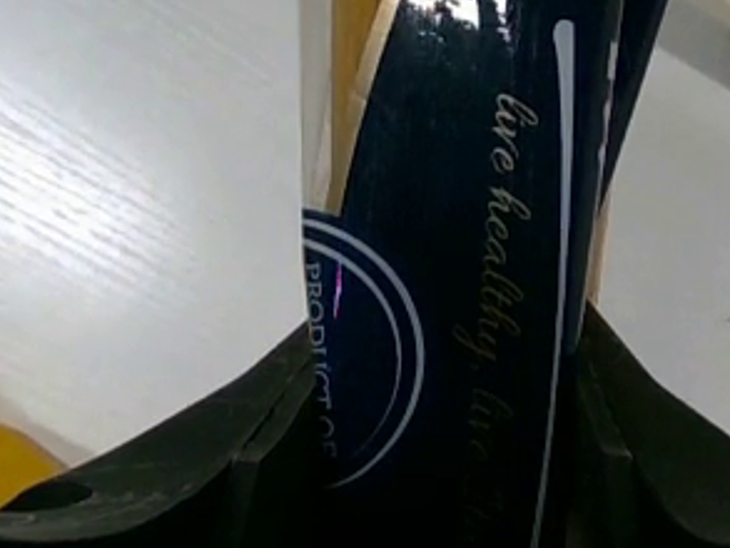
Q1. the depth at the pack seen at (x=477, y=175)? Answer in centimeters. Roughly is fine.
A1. Roughly 9 cm.

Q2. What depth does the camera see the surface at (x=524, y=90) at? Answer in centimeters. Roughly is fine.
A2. Roughly 9 cm.

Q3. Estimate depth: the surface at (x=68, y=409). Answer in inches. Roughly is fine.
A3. Roughly 14 in.

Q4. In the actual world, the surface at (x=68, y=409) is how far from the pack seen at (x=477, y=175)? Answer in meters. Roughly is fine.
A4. Roughly 0.29 m.

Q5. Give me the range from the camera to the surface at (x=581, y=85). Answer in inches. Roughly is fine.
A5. Roughly 4 in.

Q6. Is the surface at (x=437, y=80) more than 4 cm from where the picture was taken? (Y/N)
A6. Y.

